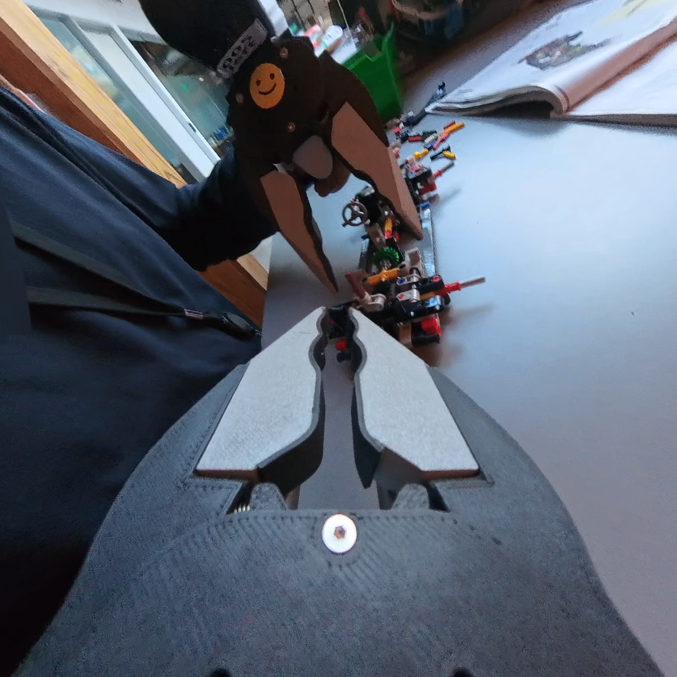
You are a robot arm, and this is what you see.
is the spot at (214, 245) more distant from the lens than the spot at (374, 182)
yes
Estimate depth: the spot at (569, 35). Tell me briefly.
The spot at (569, 35) sits about 344 mm away.
Camera distance of the spot at (476, 180)? Tell me briefly.
Its depth is about 283 mm.
